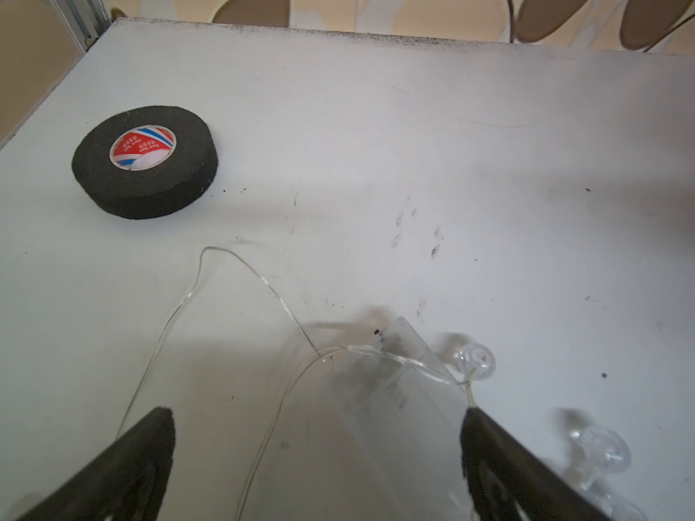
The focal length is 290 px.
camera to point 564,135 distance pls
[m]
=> ~0.27 metres
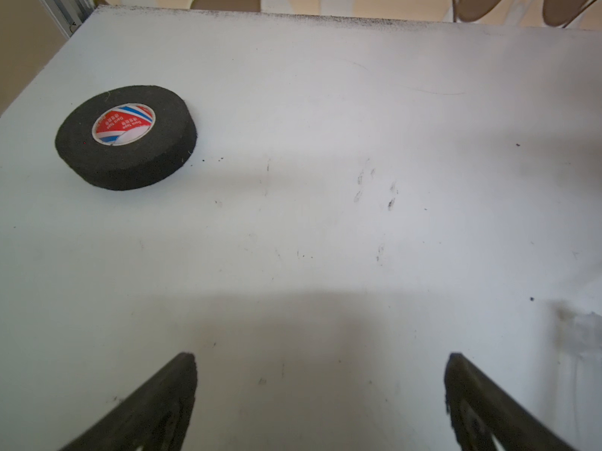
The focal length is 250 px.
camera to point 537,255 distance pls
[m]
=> ~0.16 metres
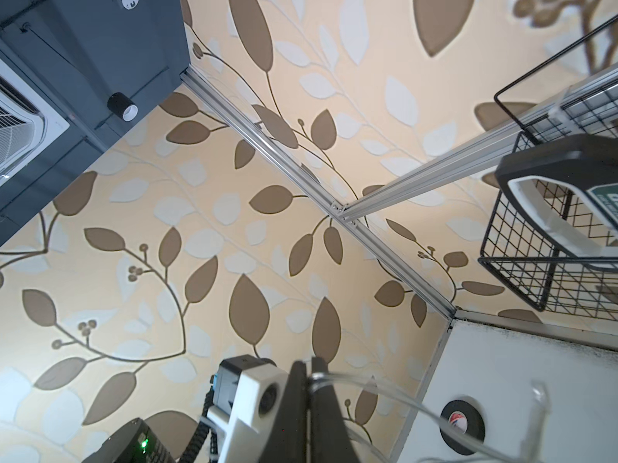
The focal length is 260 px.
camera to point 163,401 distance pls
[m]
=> ~0.56 metres
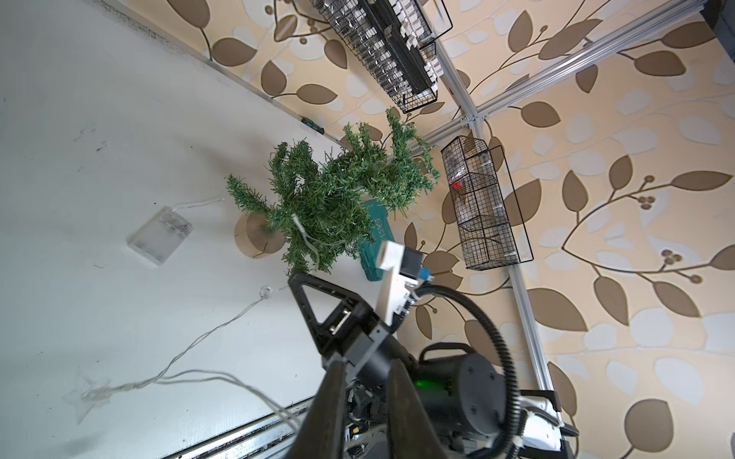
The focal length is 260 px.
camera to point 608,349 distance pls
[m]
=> ~0.62 metres
